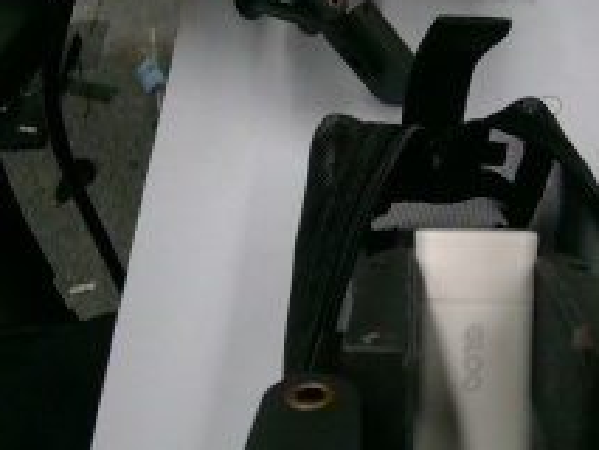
Compute the depth of the spot at pixel <468, 116> in camera coordinates. [mm] -> 237 mm
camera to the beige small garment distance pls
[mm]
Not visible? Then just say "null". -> null
Point to an open black pouch, then give the depth in mm. Not visible? Then just say "null". -> <336, 198>, 140 mm
How far is the spot at pixel <201, 212> located from the spot at pixel <130, 277>? [mm] -> 33 mm
Find a white tube. Give the pixel, then the depth in mm. Not visible? Then just say "null". -> <471, 381>, 89 mm
